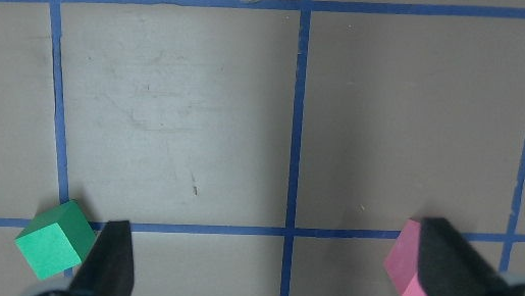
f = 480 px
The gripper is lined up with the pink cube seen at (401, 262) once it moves 15 centimeters to the right and 18 centimeters down.
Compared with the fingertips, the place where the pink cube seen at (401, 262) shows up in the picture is lower.
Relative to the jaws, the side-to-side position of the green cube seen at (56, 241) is 19 centimeters to the left.
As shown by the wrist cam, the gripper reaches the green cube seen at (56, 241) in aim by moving down.
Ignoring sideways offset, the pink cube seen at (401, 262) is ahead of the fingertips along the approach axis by 31 centimeters.
